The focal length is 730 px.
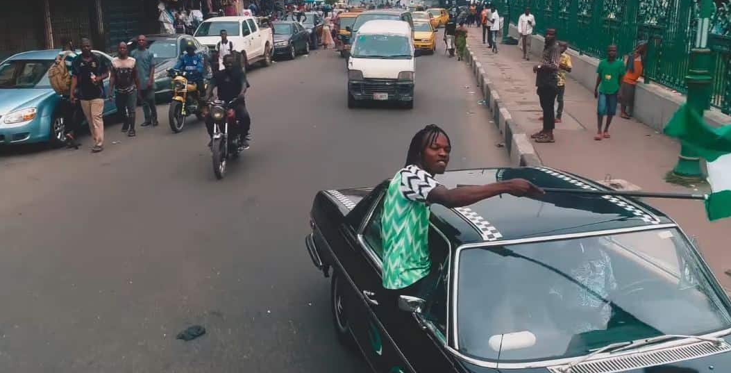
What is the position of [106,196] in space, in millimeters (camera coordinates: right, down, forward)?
(-3232, 121, 9230)

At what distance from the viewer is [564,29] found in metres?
24.6

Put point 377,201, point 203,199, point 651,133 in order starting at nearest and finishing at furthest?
point 377,201 < point 203,199 < point 651,133

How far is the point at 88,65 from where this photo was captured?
464 inches

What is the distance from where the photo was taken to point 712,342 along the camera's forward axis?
338 cm

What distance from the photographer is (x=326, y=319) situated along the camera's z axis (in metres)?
5.64

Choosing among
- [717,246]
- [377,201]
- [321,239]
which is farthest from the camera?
[717,246]

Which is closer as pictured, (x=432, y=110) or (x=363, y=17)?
(x=432, y=110)

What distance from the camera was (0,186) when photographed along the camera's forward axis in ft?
32.3

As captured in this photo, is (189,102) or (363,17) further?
(363,17)

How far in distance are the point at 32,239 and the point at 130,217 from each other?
1087 mm

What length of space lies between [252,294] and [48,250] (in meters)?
2.46

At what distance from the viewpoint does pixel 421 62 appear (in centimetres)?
2830

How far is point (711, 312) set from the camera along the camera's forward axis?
3.60 metres

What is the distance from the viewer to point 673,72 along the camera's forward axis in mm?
12778

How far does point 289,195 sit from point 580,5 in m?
15.7

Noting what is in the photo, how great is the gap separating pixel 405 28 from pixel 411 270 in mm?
15815

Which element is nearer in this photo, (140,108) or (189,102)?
(189,102)

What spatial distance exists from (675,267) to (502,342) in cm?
112

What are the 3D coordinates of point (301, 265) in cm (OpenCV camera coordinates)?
(-59, 73, 680)

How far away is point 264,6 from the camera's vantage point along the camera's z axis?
60.0 m

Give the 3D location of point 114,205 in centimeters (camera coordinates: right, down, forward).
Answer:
(-298, 23, 878)

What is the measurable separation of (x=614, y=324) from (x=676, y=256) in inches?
24.9
